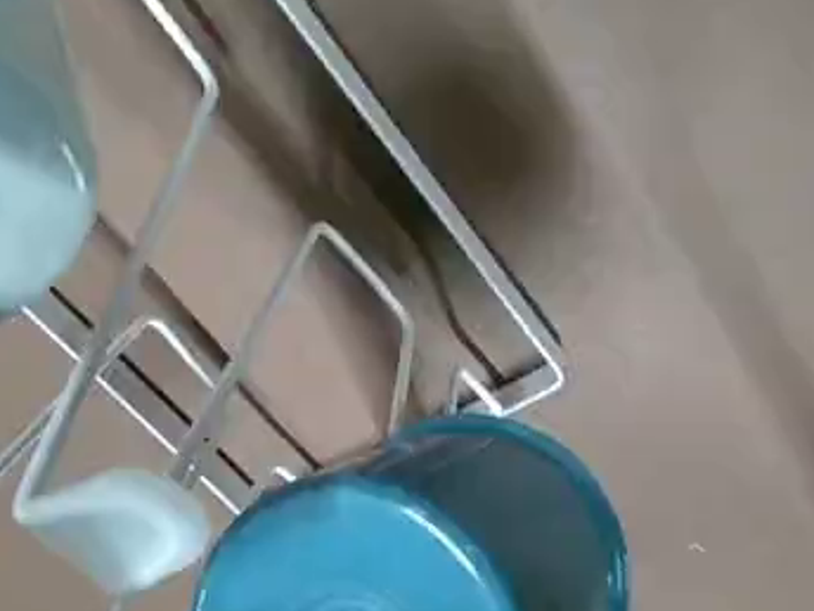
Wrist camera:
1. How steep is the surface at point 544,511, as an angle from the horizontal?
around 84°
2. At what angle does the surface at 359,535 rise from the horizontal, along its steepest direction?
around 35°
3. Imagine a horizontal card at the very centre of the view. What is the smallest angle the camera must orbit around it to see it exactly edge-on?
around 58°
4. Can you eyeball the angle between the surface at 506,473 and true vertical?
around 17°
